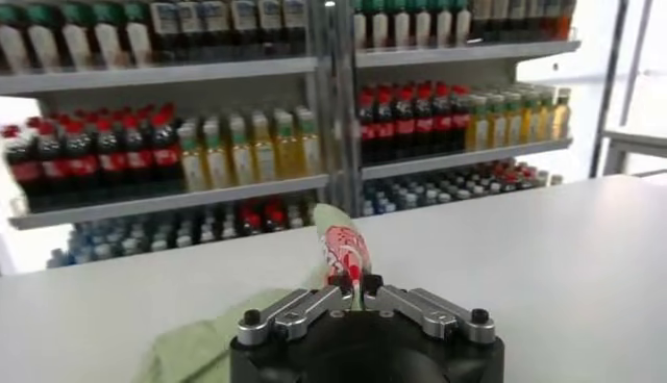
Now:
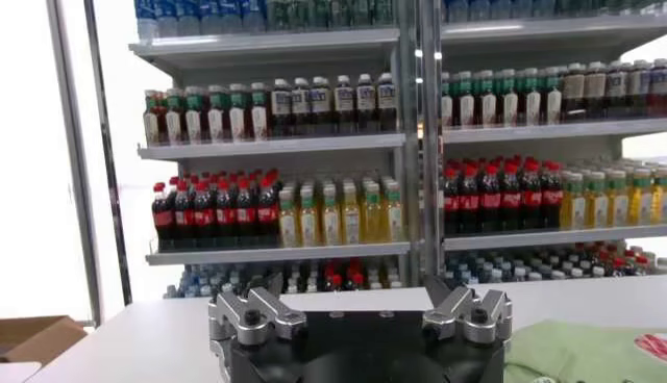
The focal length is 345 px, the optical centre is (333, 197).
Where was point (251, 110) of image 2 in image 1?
[126, 28]
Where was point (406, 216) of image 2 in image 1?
[323, 148]
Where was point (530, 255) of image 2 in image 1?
[440, 178]
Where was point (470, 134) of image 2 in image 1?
[383, 58]
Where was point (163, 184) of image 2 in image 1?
[15, 128]
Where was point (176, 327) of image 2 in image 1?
[53, 307]
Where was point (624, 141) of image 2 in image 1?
[518, 64]
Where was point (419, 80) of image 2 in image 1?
out of view
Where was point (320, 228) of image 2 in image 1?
[231, 167]
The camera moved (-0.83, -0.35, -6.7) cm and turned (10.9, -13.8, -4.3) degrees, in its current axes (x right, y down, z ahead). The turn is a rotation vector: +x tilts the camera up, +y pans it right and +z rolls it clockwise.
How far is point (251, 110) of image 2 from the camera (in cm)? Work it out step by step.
Same point in image 1: (126, 28)
Lens distortion: small
Without the rotation = (126, 28) rotated by (-10.9, 13.8, 4.3) degrees = (245, 106)
Shift in x = 245 - 251 = -6 px, too small to triangulate
Depth by eye ≈ 114.9 cm
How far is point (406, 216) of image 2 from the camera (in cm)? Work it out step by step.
Same point in image 1: (323, 148)
Lens distortion: small
Without the rotation = (323, 148) rotated by (-10.9, 13.8, 4.3) degrees = (408, 216)
Shift in x = 408 - 406 = 2 px, too small to triangulate
Depth by eye ≈ 115.7 cm
